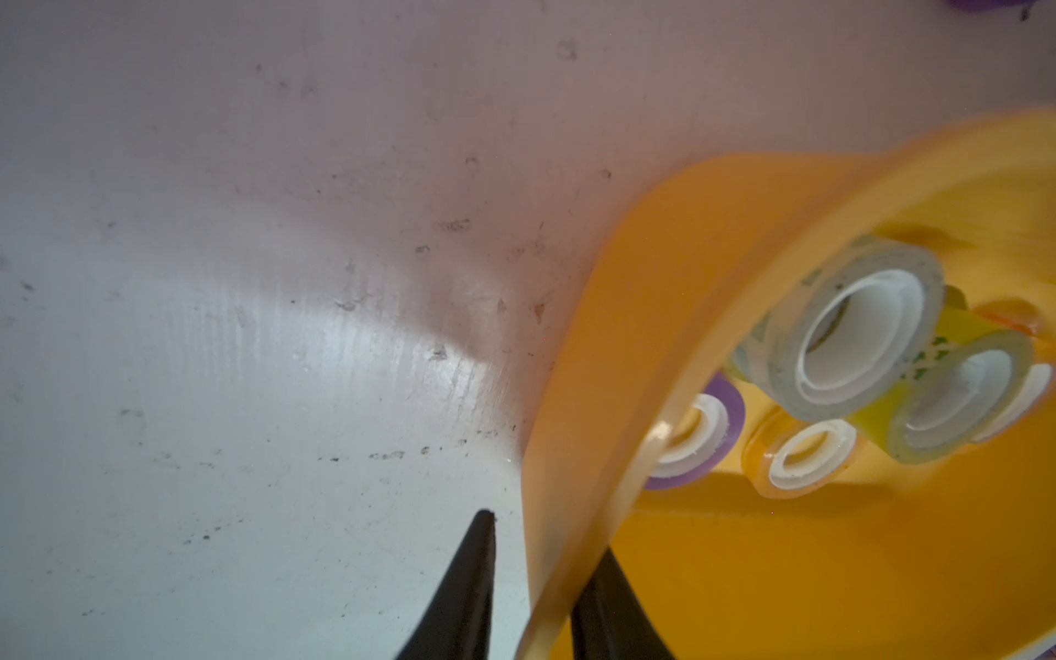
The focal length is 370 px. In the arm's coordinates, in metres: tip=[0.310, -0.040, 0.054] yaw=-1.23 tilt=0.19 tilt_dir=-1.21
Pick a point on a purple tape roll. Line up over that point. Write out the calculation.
Purple tape roll: at (720, 388)
Where the gripper would land: (528, 535)
Error right in the image: about 0.078 m
Error up in the image: about 0.008 m
Image right, in the arm's axes = (cos(yaw), sin(yaw)) = (cos(-1.23), sin(-1.23)) = (0.334, -0.942)
Image up, in the arm's axes = (-sin(yaw), cos(yaw)) = (0.942, 0.334)
Move = error right * image right + error up * image up = 0.078 * (0.334, -0.942) + 0.008 * (0.942, 0.334) = (0.034, -0.071) m
Target = tip + move = (0.310, -0.040) + (0.034, -0.071) = (0.344, -0.111) m
Length of the move = sqrt(0.034^2 + (-0.071)^2) = 0.079 m
Lined up before the move (within 0.02 m)? 0.079 >= 0.02, so no
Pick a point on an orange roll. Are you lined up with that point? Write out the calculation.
Orange roll: at (786, 475)
Where the gripper would land: (528, 535)
Error right in the image: about 0.127 m
Error up in the image: about -0.045 m, after correcting for the viewing angle (in raw pixels, the point is above the landing spot)
Image right, in the arm's axes = (cos(yaw), sin(yaw)) = (cos(-1.23), sin(-1.23)) = (0.334, -0.942)
Image up, in the arm's axes = (-sin(yaw), cos(yaw)) = (0.942, 0.334)
Move = error right * image right + error up * image up = 0.127 * (0.334, -0.942) + (-0.045) * (0.942, 0.334) = (0.000, -0.135) m
Target = tip + move = (0.310, -0.040) + (0.000, -0.135) = (0.310, -0.175) m
Length of the move = sqrt(0.000^2 + (-0.135)^2) = 0.135 m
Lined up (within 0.02 m)? 0.135 >= 0.02, so no
